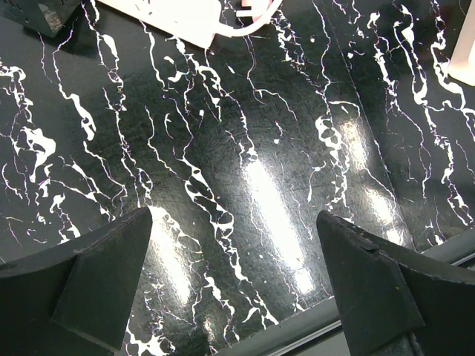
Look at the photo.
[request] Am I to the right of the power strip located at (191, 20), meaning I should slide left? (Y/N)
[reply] Y
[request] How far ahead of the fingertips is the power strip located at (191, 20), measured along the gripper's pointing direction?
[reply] about 227 mm
